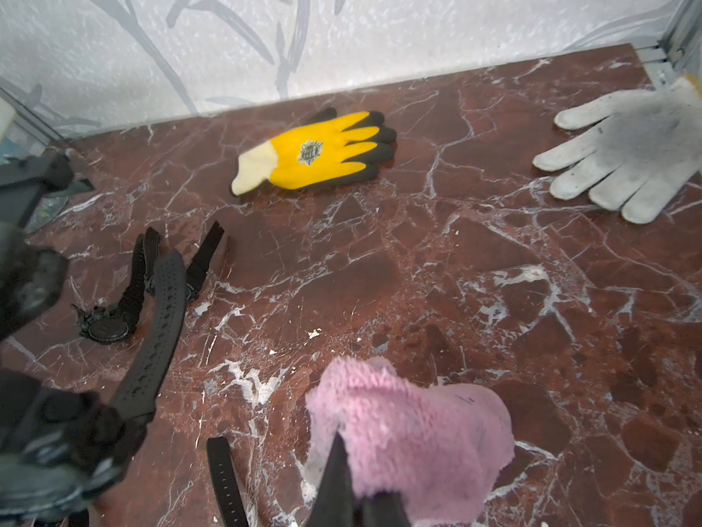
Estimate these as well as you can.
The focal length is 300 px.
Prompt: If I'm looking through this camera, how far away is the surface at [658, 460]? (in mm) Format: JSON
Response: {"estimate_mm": 219}

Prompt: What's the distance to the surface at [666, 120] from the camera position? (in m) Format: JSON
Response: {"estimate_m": 0.331}

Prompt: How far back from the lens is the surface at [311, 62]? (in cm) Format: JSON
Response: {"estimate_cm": 51.3}

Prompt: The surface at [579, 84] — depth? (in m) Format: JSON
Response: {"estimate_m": 0.395}

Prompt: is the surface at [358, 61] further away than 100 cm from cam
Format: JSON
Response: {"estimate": false}

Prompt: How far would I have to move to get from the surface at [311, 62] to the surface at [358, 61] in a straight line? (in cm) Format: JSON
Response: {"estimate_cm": 8.2}

